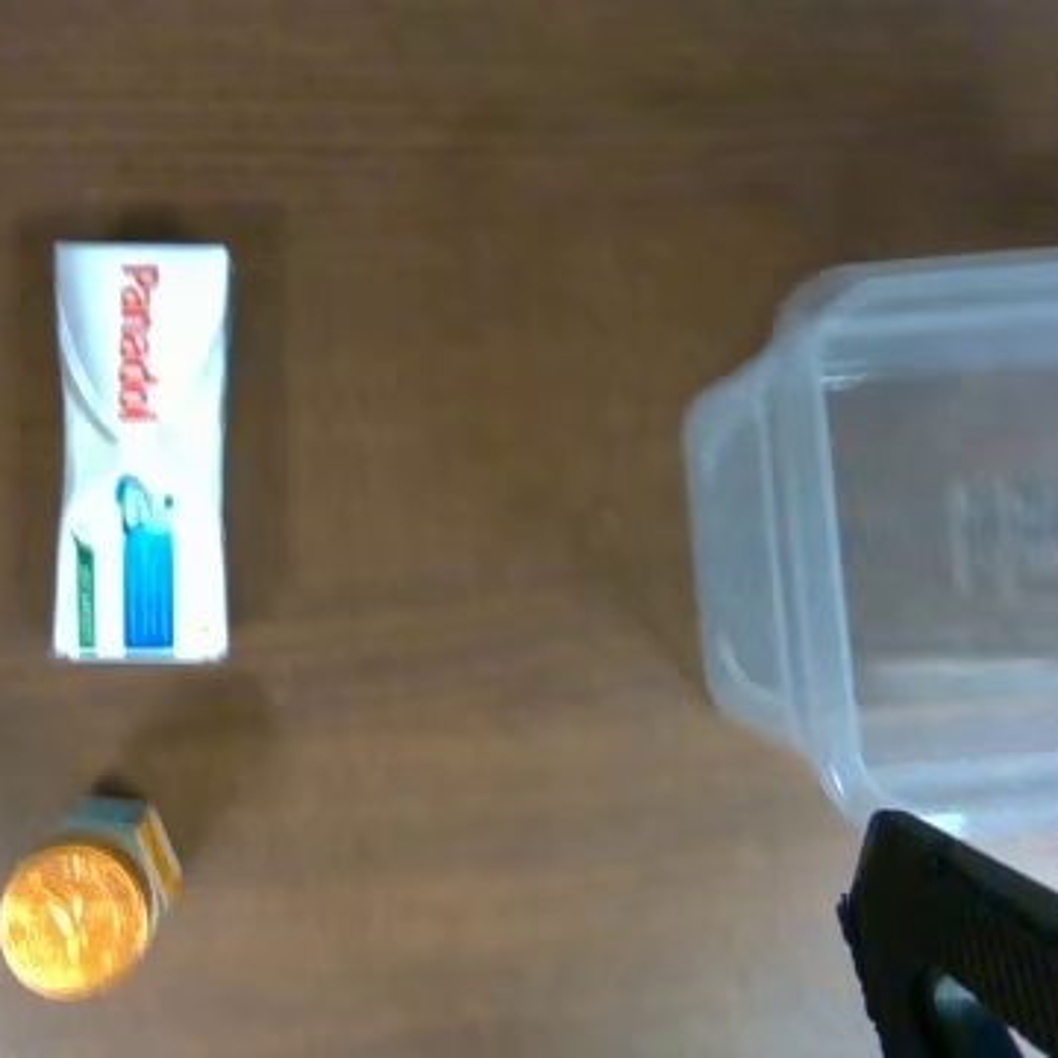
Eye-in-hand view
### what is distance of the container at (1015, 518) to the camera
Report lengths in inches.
13

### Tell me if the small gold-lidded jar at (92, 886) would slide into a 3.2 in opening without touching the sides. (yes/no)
yes

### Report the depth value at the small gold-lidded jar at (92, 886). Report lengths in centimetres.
25

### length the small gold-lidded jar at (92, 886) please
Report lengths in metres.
0.05

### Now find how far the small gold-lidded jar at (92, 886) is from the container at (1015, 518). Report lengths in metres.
0.32

